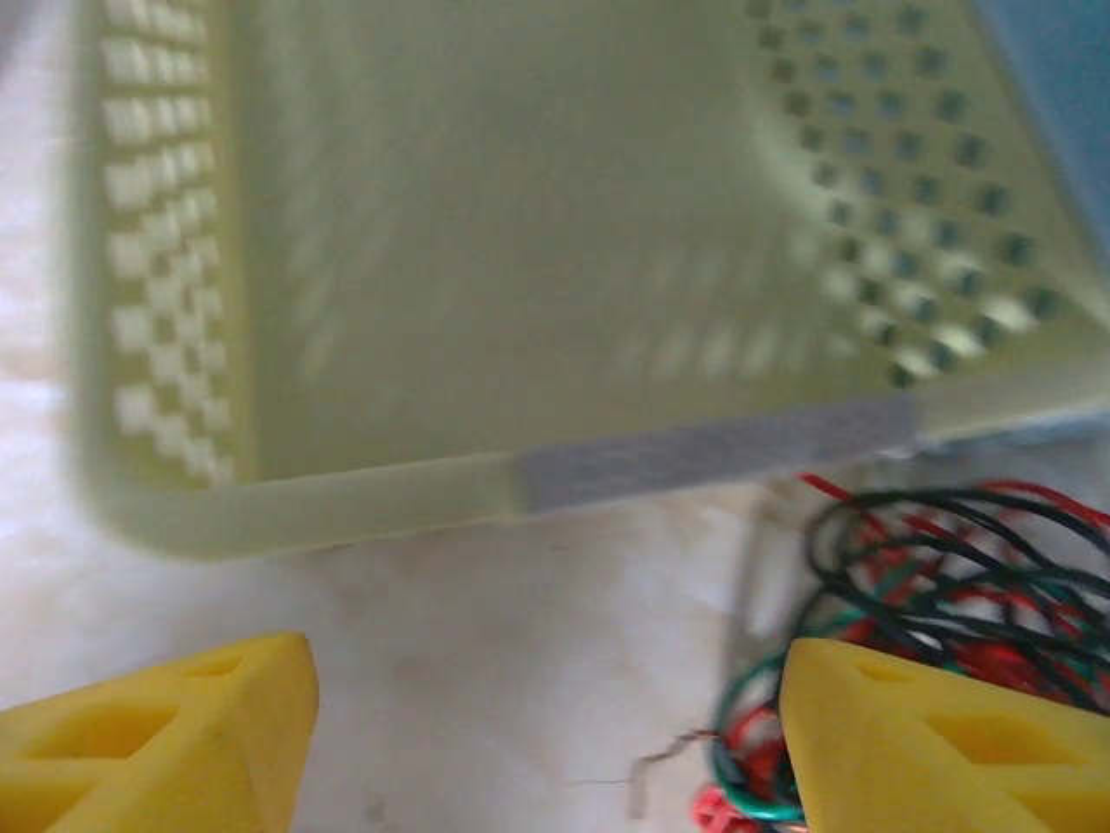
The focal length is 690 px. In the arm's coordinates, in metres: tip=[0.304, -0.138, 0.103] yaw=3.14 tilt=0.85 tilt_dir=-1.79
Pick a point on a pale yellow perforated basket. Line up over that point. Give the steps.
Pale yellow perforated basket: at (425, 261)
Going straight down, the gripper lands at: (464, 677)
Gap right in the picture ≈ -0.019 m
Gap up in the picture ≈ 0.120 m
Picture right, in the arm's axes = (cos(yaw), sin(yaw)) = (cos(3.14), sin(3.14)) = (-1.000, 0.002)
Picture up, in the arm's axes = (-sin(yaw), cos(yaw)) = (-0.002, -1.000)
Move = gap right × picture right + gap up × picture up = -0.019 × (-1.000, 0.002) + 0.120 × (-0.002, -1.000) = (0.019, -0.120) m
Goal = tip + move = (0.304, -0.138) + (0.019, -0.120) = (0.323, -0.258) m
Length of the move = √(0.019² + (-0.120)²) = 0.121 m
Lined up to begin with (within 0.02 m)? 0.121 ≥ 0.02, so no
